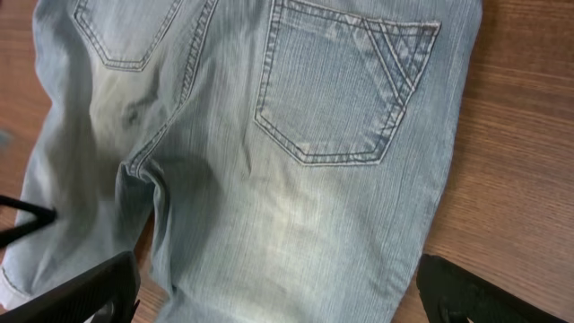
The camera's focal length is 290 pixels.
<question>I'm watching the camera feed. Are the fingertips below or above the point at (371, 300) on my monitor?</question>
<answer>The fingertips appear above the point at (371, 300) in the photo.</answer>
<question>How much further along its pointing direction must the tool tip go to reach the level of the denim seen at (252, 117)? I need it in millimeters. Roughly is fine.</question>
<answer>Approximately 190 mm.</answer>
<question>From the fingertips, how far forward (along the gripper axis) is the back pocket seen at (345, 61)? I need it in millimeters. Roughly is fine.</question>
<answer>About 177 mm.</answer>
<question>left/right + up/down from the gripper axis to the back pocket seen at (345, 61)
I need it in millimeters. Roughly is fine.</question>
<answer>The offset is 49 mm to the right and 46 mm up.</answer>
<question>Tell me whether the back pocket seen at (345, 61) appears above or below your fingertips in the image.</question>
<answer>The back pocket seen at (345, 61) appears above the fingertips in the image.</answer>
